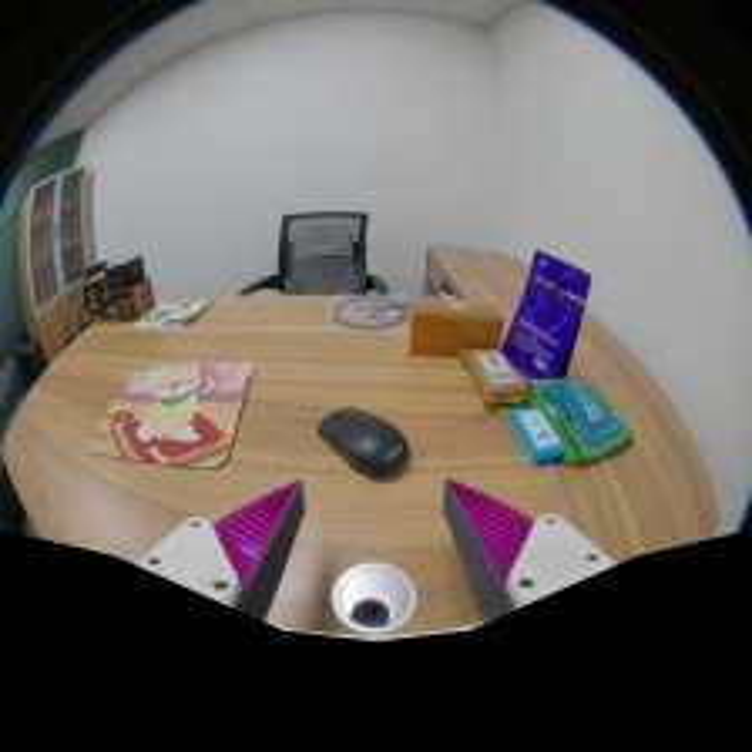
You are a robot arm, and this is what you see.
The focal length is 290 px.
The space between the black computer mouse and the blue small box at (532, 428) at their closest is 14.8 cm.
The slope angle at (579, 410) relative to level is 5 deg.
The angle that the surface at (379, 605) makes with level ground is 1 deg.
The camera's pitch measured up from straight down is 54 deg.
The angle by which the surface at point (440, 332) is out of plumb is 2 deg.
